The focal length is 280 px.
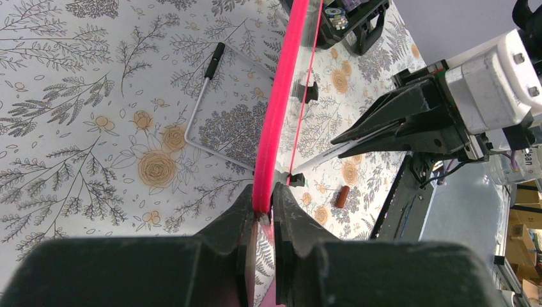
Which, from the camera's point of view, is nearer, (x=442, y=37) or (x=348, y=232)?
(x=348, y=232)

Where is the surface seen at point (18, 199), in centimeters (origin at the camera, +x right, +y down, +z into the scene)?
(-21.4, 3.7, 22.9)

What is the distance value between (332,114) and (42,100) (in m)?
0.399

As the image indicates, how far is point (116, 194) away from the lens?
10.70 inches

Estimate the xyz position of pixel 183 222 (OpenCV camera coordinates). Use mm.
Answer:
(-99, 74, 306)

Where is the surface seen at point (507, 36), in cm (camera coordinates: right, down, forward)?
(12.8, -6.5, 14.7)

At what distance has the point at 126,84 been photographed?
0.962 feet

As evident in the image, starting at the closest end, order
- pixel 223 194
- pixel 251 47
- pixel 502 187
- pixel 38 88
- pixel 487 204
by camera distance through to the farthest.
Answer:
1. pixel 38 88
2. pixel 223 194
3. pixel 251 47
4. pixel 487 204
5. pixel 502 187

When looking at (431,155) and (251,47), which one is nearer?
(251,47)

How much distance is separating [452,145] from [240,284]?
0.694 feet

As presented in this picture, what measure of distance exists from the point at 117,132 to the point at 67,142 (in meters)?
0.044

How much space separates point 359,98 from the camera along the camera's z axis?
1.785 ft

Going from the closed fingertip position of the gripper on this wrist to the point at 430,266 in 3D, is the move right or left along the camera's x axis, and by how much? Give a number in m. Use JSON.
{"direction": "right", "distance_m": 0.021}

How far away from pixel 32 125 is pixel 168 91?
0.424ft

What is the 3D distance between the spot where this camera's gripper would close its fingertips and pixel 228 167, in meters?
0.207

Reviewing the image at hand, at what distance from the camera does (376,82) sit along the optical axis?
0.593 meters

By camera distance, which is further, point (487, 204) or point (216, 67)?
point (487, 204)

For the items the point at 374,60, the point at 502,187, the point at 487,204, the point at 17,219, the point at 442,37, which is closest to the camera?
the point at 17,219

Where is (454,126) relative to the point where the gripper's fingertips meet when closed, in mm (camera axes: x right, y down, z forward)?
(138, -41, 54)

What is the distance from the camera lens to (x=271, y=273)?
36.2 centimetres

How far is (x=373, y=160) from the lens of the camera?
0.540 meters

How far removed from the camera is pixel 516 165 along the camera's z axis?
898mm

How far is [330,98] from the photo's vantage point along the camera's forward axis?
49.2cm

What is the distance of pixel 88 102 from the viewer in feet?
0.884

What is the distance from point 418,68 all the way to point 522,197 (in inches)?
37.77

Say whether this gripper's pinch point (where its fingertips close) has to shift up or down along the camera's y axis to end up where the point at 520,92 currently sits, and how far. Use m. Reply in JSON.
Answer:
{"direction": "up", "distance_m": 0.052}

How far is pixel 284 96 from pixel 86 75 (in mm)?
258
